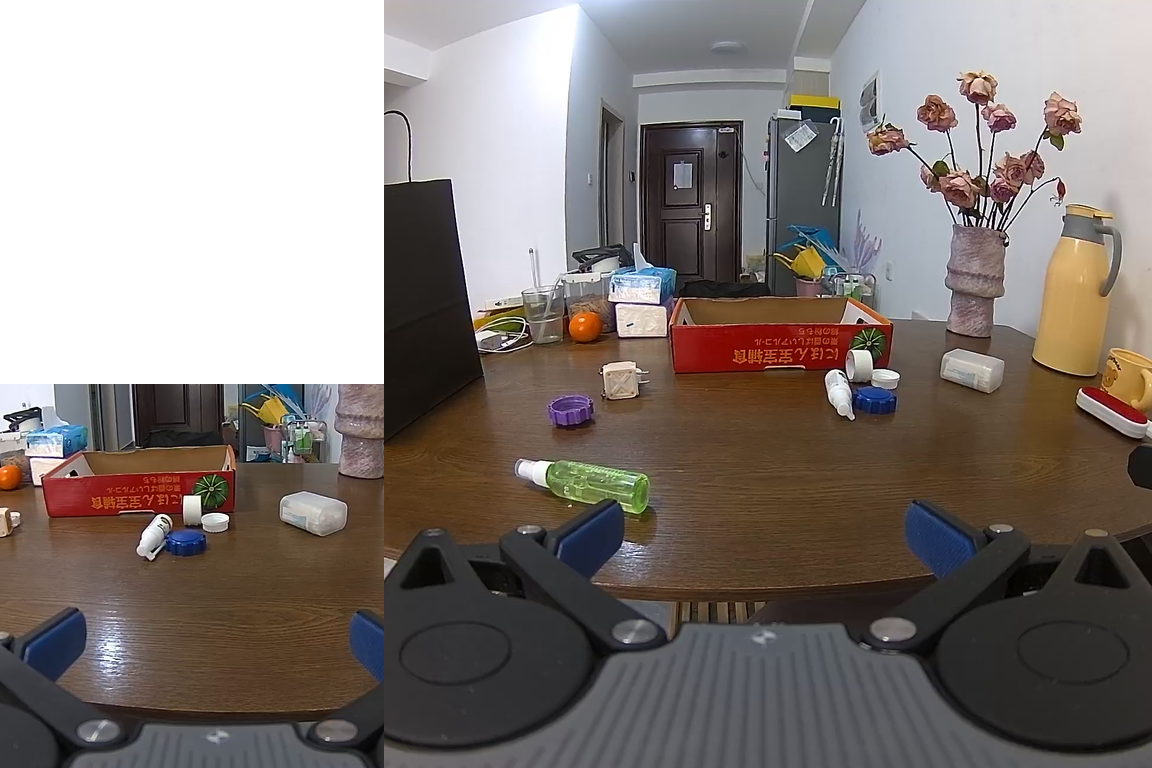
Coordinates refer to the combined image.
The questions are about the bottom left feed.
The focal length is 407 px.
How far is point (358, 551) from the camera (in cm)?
52.6
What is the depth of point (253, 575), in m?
0.47
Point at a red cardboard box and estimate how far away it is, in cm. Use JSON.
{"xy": [139, 494], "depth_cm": 65.9}
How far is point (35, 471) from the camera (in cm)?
86.1
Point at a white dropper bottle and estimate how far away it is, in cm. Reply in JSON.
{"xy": [155, 535], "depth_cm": 53.4}
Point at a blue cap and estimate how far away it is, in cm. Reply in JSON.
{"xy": [185, 543], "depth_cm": 52.4}
